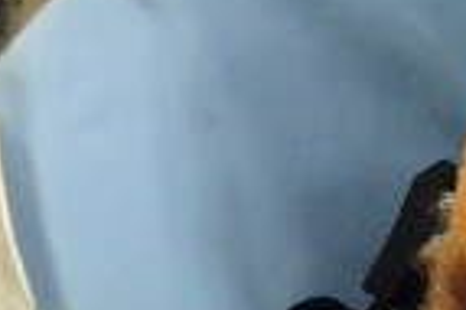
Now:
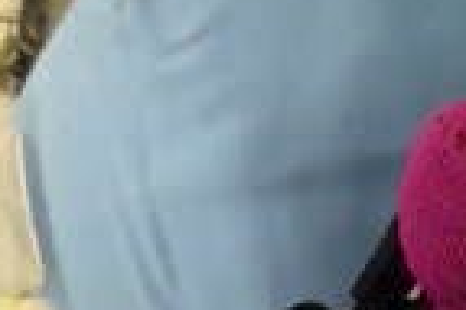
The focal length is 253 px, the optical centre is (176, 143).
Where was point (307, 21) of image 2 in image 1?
out of view
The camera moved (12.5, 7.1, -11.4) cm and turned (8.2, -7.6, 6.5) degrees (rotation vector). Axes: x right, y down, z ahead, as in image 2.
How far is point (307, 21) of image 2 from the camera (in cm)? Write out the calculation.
Match in image 1: out of view, so can't triangulate
Depth by eye ≈ 11.1 cm
